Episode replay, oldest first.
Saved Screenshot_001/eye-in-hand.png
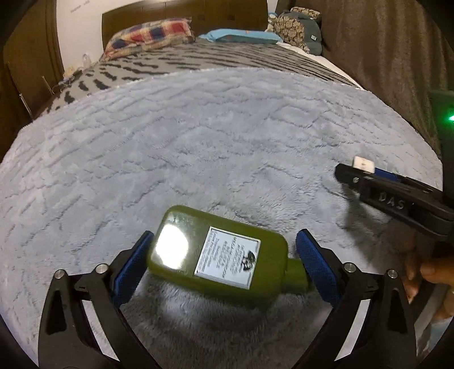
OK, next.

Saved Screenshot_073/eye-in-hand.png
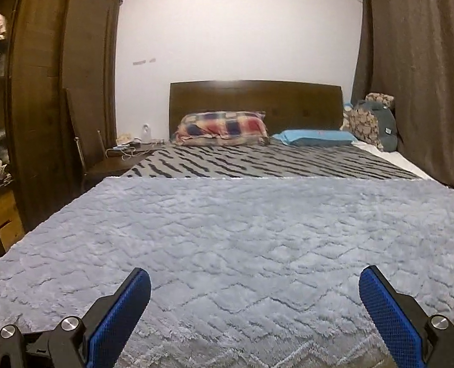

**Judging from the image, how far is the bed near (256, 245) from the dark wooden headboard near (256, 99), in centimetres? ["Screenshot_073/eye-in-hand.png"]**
176.8 cm

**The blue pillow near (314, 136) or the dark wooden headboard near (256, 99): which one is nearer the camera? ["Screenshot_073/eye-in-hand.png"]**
The blue pillow

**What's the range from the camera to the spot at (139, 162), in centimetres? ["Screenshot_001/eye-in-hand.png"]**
17.7 cm

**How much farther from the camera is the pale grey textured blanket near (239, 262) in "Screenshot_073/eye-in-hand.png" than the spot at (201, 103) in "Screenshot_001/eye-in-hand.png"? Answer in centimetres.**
20.3 cm

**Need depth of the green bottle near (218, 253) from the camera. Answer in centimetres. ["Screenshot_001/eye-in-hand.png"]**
9.2 cm

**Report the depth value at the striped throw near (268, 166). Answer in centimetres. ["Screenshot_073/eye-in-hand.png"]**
120.7 cm

